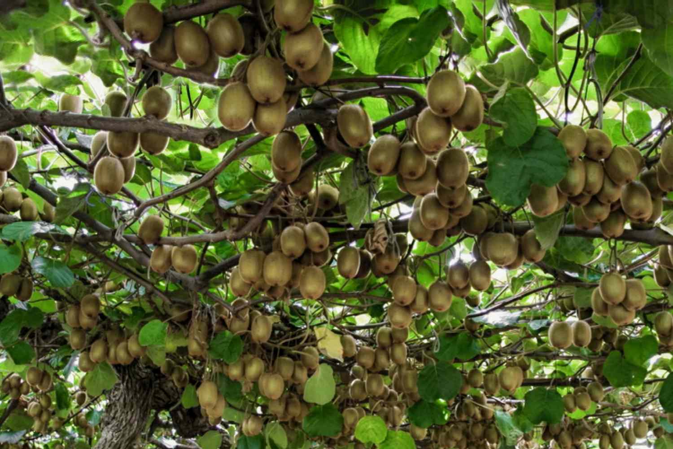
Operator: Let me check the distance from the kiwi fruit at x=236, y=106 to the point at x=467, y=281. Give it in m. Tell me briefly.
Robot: I'd say 0.70 metres.
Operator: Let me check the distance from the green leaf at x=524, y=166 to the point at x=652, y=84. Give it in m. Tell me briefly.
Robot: I'd say 0.28 metres.
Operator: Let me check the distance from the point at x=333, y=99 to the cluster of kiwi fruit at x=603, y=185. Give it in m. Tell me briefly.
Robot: I'd say 0.39 metres.
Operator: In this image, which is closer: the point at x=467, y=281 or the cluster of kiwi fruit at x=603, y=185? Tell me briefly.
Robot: The cluster of kiwi fruit at x=603, y=185, I think.
